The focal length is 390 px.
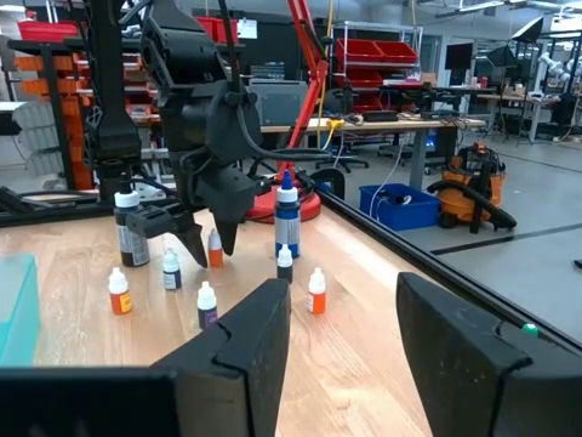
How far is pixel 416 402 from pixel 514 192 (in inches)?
162.08

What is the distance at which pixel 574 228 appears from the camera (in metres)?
2.963

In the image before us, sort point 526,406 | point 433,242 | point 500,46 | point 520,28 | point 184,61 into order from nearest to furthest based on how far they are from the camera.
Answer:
point 526,406 → point 184,61 → point 433,242 → point 500,46 → point 520,28

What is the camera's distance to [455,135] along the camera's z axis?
3062 millimetres

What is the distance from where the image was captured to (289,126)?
2.403 metres

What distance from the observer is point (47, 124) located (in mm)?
2525

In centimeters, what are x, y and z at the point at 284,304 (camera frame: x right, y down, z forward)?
(-0.1, 1.9, 8.7)

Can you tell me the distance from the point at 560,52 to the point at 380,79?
2.927 metres

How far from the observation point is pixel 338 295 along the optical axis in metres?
0.447

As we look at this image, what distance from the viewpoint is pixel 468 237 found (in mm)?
2826

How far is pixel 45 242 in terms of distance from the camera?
58.9cm

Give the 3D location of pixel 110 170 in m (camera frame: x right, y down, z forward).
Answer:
(-0.300, -0.080, 0.666)

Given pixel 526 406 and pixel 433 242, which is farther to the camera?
pixel 433 242

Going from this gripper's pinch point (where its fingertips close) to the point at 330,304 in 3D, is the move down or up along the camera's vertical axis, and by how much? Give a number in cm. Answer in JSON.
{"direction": "down", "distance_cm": 7.5}

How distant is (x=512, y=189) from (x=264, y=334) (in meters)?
4.445

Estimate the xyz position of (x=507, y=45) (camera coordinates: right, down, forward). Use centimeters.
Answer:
(250.6, -199.9, 441.9)

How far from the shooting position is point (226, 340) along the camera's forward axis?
0.218 ft

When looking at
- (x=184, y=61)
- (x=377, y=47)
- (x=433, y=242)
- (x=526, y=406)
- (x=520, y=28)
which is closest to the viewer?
(x=526, y=406)

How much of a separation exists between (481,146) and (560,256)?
3.097 feet

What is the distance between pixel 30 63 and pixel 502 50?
179.91 inches

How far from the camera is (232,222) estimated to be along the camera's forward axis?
0.491 metres

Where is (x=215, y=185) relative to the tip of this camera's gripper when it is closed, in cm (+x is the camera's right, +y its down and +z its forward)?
(-9.8, -5.6, 32.9)

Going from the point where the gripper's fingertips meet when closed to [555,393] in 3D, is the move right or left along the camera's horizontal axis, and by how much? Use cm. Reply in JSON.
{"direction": "right", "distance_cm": 1.8}

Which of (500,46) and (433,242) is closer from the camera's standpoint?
(433,242)

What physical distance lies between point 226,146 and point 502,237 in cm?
294.3

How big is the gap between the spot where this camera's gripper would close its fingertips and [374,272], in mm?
404

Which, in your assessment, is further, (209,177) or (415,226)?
(415,226)
